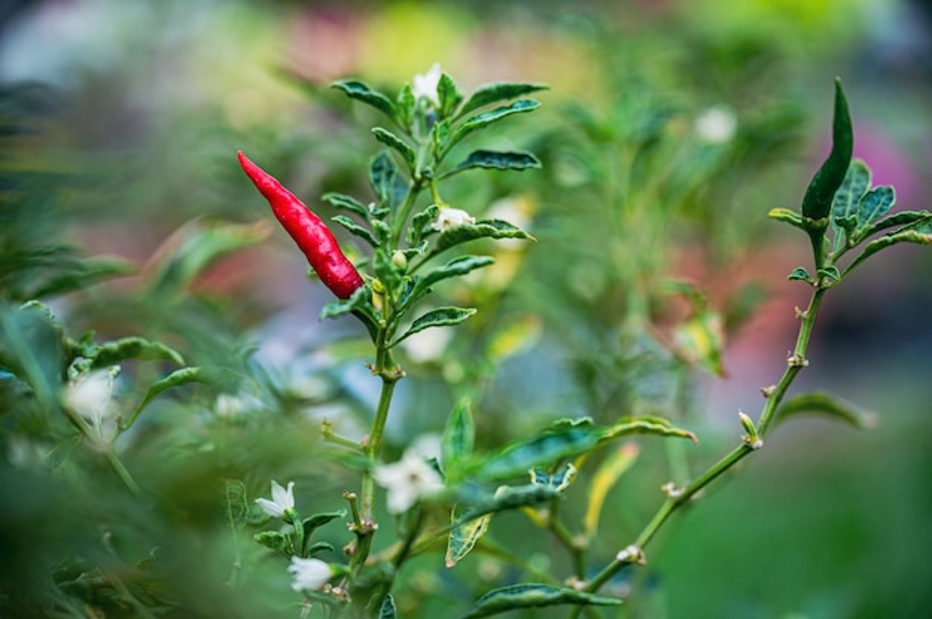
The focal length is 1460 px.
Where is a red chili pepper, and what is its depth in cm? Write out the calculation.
Pixel: (305, 232)
Edges: (240, 151), (355, 290)
Size in pixels = √((355 - 240)² + (290 - 151)²) = 180 px
Physical size ≈ 5.0 cm
Distance = focal length · physical size / size in pixels = 1460 · 5.0 / 180 = 40.6 cm
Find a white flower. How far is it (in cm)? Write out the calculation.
Pixel: (408, 481)
Edges: (375, 482), (439, 475)
Size in pixels = √((439 - 375)² + (482 - 475)²) = 64 px
Physical size ≈ 1.6 cm
Distance = focal length · physical size / size in pixels = 1460 · 1.6 / 64 = 36.5 cm
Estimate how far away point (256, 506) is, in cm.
40.5
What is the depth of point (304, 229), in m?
0.403
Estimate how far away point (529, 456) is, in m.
0.366
